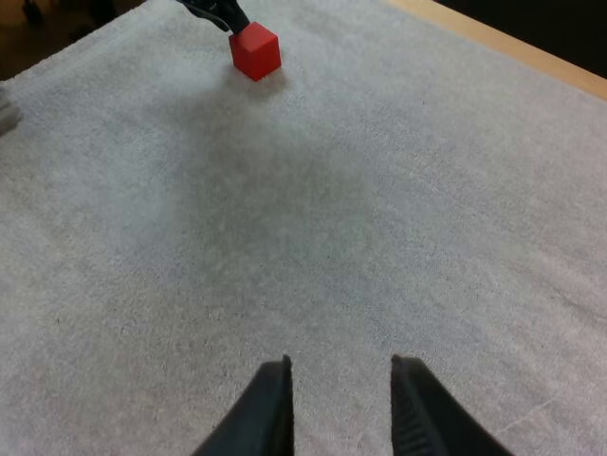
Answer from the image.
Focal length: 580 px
Q1. What depth does the camera see the spot at pixel (439, 196) at (centimetres)?
A1. Depth: 53.6 cm.

Q2. distance from camera to the spot at pixel (352, 208) (centimetres)?
A2. I'd say 53.5 cm.

Q3. For this image, is the spot at pixel (162, 262) less than 100 cm away from the camera?
A3. Yes.

Q4. In this picture, how far from the camera is the spot at pixel (591, 289) (centimetres)?
A4. Somewhere near 46.7 cm.

Q5. what is distance of the spot at pixel (21, 126) to the camera
[centimetres]
A5. I'd estimate 63.2 cm.

Q6. Checking: how far is the spot at pixel (144, 330) from my camera right now (centimetres)?
A6. The depth is 47.5 cm.

Q7. What's the z-distance of the spot at pixel (419, 306) from the camera (centimetres)?
A7. That's 46.9 cm.

